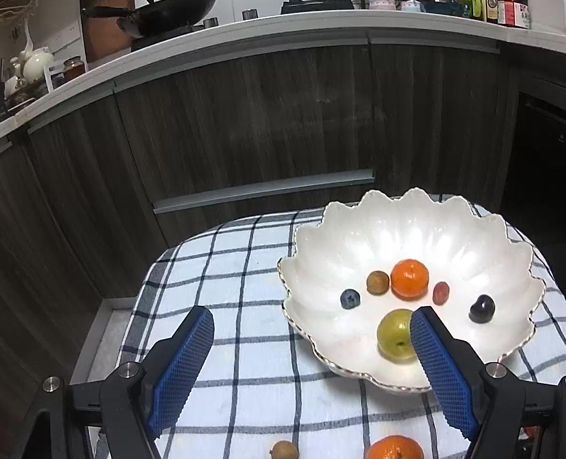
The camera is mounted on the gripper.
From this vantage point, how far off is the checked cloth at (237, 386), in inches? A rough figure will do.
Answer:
11 inches
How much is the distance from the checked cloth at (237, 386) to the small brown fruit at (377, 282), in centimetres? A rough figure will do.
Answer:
19 centimetres
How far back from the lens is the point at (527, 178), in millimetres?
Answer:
574 millimetres
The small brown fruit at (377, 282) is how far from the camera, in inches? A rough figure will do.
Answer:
13 inches
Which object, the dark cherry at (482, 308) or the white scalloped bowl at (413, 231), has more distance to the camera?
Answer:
the white scalloped bowl
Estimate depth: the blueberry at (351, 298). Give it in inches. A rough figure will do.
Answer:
13 inches
